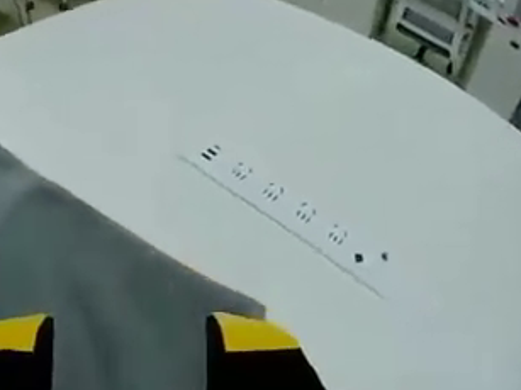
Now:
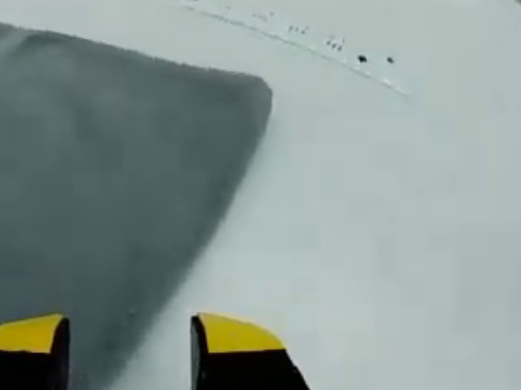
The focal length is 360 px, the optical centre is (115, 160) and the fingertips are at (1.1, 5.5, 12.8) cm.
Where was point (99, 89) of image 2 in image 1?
[98, 279]
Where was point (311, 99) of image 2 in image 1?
[303, 307]
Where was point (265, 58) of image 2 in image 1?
[267, 254]
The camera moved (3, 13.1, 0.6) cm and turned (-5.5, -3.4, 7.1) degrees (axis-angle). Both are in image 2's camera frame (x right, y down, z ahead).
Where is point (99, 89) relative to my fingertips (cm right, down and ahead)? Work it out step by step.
Same point in image 1: (98, 279)
Lens distortion: small
Corrected for the turn = (98, 279) rotated by (5.5, 3.4, -7.1) degrees = (132, 242)
Shift in y = 242 - 89 = 153 px
Pixels from centre = 242 - 160 = 82 px
Depth = (focal length × move down - pixels from centre × move ahead) / shift = (360 × 13.1 - 82 × 0.6) / 153 = (4716 - 49.2) / 153 = 4666.8 / 153 = 30.5 cm
Right of the camera ≈ -1.4 cm
Down from the camera ≈ -6.2 cm
From the fingertips = (right, down, depth) - fingertips = (-1.4, -6.2, 30.5) - (1.1, 5.5, 12.8) = (-2.5, -11.7, 17.7) cm
Between the fingers? no
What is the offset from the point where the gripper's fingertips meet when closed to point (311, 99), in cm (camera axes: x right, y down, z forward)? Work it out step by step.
Same point in image 1: (303, 307)
Lens distortion: too large to triangulate
Depth by eye ≈ 24.6 cm
Right of the camera ≈ 15.1 cm
Down from the camera ≈ -4.8 cm
From the fingertips = (right, down, depth) - fingertips = (15.1, -4.8, 24.6) - (1.1, 5.5, 12.8) = (14.0, -10.3, 11.8) cm
Between the fingers? no
